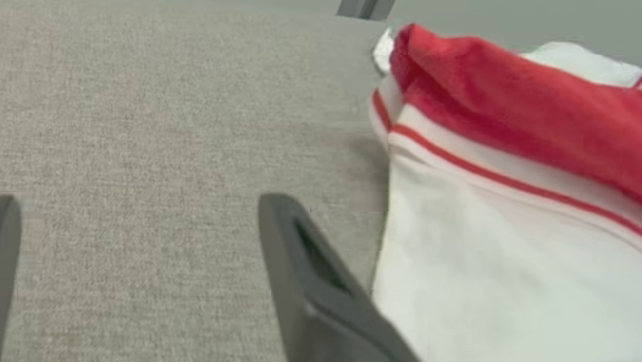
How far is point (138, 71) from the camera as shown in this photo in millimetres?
258

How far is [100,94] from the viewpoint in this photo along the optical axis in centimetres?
23.4

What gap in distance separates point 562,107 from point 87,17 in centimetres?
21.6

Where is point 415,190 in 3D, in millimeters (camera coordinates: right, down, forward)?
(31, 3, 227)

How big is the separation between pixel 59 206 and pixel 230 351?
7.0 centimetres

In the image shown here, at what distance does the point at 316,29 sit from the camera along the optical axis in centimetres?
36.3

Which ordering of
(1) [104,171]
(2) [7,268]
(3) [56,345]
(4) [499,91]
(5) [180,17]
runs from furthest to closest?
(5) [180,17] → (4) [499,91] → (1) [104,171] → (3) [56,345] → (2) [7,268]

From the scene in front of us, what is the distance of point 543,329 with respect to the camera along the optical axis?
0.195 meters

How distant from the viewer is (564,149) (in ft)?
0.743

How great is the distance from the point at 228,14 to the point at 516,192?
199 mm

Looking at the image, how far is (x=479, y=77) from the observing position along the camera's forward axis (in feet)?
0.742

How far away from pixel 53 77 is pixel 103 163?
0.060m

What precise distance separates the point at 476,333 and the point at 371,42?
0.210m

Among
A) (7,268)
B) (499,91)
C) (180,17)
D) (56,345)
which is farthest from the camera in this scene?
(180,17)

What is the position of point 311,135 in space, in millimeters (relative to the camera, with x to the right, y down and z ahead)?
(-4, -18, 256)

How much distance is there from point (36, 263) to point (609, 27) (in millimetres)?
804

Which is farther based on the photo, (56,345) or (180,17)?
(180,17)

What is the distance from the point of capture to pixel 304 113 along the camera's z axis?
0.268 m

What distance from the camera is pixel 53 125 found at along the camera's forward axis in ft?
0.692

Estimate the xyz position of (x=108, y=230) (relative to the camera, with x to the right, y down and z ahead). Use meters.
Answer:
(-0.064, 0.016, 0.181)

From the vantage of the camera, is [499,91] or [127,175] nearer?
[127,175]

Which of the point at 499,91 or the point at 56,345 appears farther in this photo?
the point at 499,91

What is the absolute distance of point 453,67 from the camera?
22.6 centimetres
